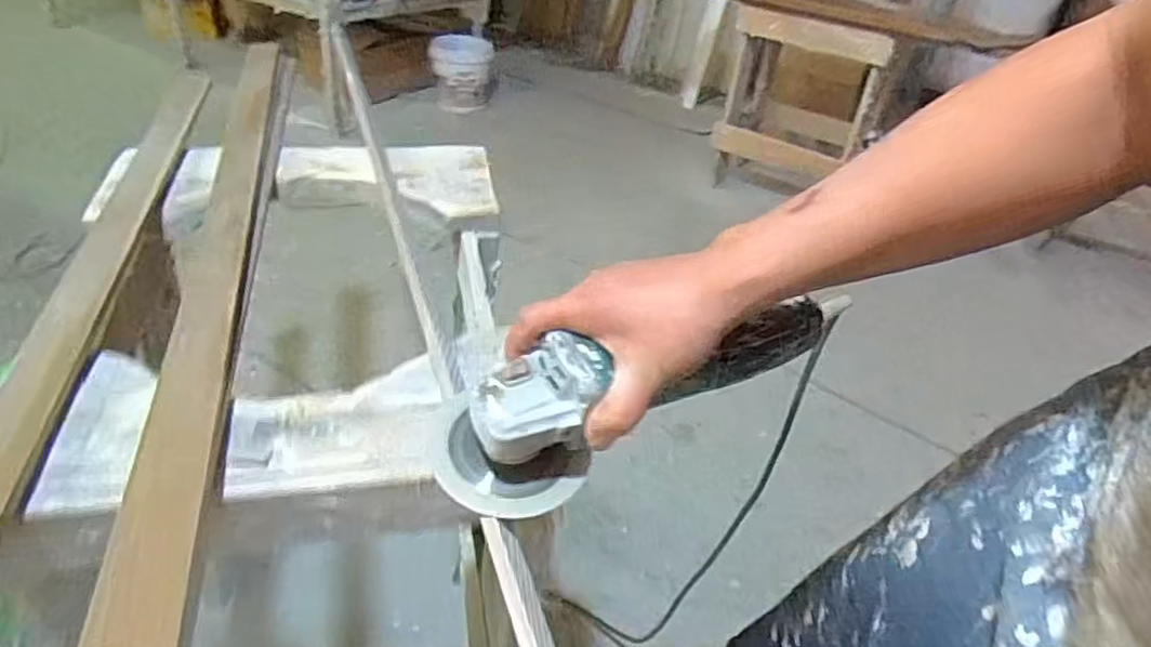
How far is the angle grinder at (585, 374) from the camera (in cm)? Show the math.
Opposite edges: (466, 510), (806, 299)
Physical span ~ 26.1 cm
Span in the image = sqrt((806 - 466)**2 + (510 - 299)**2) = 400 px
Focal length ~ 700 px
Distance = focal length * physical span / span in the image = 700 * 26.1 / 400 = 45.7 cm
